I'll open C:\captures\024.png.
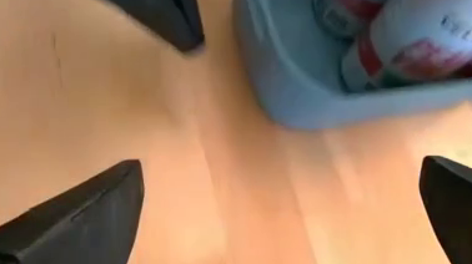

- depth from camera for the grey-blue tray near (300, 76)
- Roughly 20.1 centimetres.
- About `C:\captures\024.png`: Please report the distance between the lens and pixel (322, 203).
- Roughly 25.5 centimetres.
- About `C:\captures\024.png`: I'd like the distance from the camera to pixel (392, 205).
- Roughly 26.4 centimetres.
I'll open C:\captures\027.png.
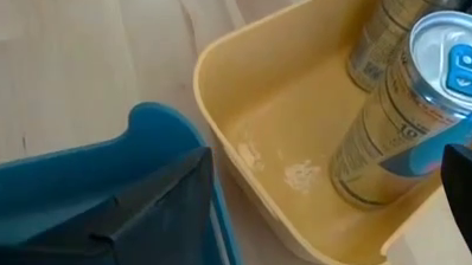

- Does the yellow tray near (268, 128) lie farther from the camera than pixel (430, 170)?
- Yes.
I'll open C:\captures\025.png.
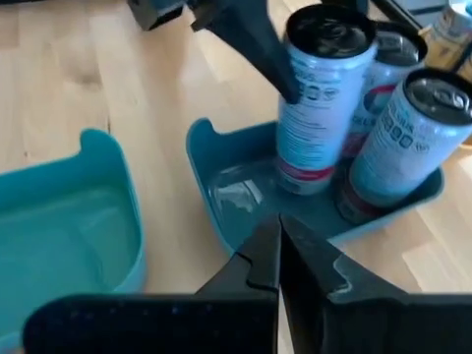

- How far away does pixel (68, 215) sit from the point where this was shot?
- Roughly 31.1 centimetres.
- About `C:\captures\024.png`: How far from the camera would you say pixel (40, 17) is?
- Roughly 26.0 centimetres.
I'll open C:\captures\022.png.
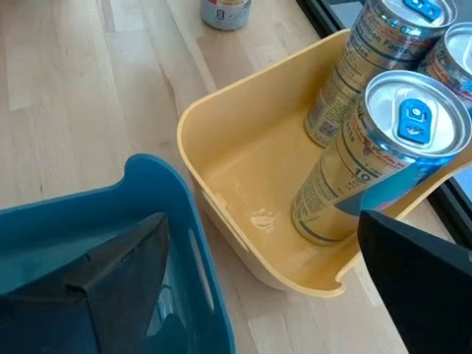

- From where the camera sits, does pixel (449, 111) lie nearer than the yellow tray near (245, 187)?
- Yes.
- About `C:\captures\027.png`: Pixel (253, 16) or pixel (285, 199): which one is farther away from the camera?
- Pixel (253, 16).
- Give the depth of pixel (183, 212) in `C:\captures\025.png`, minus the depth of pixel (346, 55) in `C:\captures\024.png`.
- 4.3 centimetres.
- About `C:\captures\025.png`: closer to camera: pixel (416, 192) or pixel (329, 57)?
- Pixel (329, 57).
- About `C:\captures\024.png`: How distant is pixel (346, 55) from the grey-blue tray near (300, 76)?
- Roughly 9.6 centimetres.
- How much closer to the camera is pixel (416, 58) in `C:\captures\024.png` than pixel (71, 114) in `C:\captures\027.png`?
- 5.9 centimetres.
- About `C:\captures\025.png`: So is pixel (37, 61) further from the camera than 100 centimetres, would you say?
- No.
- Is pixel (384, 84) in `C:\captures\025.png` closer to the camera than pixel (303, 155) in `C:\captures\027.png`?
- Yes.
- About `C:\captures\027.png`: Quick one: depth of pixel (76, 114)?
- Roughly 28.0 centimetres.
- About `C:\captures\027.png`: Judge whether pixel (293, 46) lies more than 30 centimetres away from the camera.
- No.
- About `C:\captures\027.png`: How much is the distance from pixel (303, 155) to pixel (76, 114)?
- Roughly 15.8 centimetres.
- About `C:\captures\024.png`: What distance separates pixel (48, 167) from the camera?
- Roughly 23.0 centimetres.
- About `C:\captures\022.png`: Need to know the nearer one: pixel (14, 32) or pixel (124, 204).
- Pixel (124, 204).
